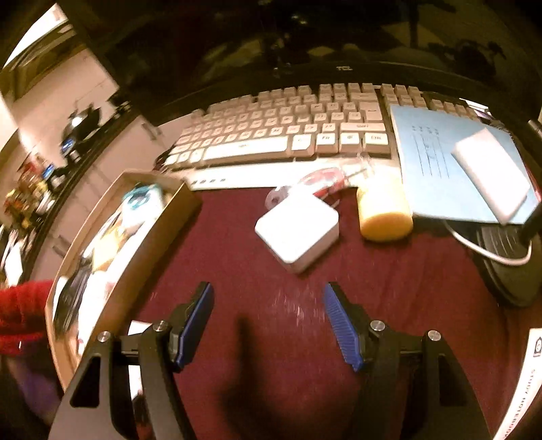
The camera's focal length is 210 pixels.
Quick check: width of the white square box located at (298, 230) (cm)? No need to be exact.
5
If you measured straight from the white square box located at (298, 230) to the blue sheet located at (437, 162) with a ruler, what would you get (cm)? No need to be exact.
13
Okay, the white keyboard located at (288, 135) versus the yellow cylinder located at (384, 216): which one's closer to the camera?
yellow cylinder
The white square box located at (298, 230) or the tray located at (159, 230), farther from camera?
tray
